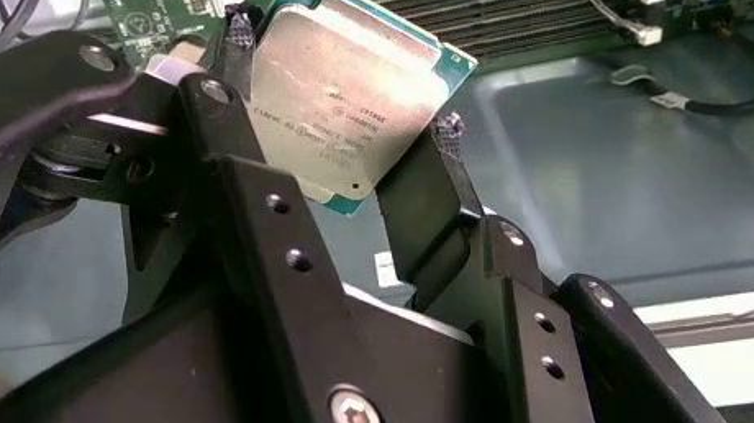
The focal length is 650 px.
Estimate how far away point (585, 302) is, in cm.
11.2
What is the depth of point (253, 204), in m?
0.086
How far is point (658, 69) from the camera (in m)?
0.284
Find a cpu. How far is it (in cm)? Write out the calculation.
Pixel: (361, 79)
Endpoints: (257, 30), (411, 142)
Size in pixels = √((411 - 257)² + (142 - 30)²) = 190 px
True size ≈ 4.4 cm
Distance = focal length × true size / size in pixels = 650 × 4.4 / 190 = 15.1 cm
